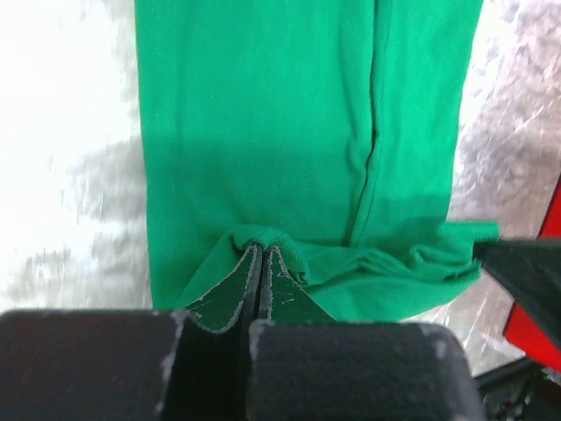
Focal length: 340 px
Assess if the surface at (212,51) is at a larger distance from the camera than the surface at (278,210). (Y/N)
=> N.
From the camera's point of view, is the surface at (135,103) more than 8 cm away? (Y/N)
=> Y.
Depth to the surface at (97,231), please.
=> 15.2 cm.
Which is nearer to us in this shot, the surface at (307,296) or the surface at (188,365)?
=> The surface at (188,365).
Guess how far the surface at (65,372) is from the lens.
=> 3.0 cm.
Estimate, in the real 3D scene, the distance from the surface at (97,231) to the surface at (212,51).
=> 9.8 cm.
